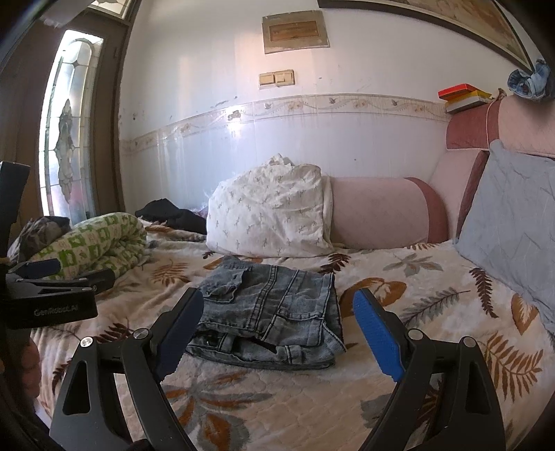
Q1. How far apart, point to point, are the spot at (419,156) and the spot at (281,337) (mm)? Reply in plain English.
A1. Straight line: 955 millimeters.

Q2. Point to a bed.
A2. (409,277)

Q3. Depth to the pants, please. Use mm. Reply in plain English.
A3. 268 millimeters.

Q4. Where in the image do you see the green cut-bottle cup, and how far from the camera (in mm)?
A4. I can't tell, because I don't see any green cut-bottle cup.

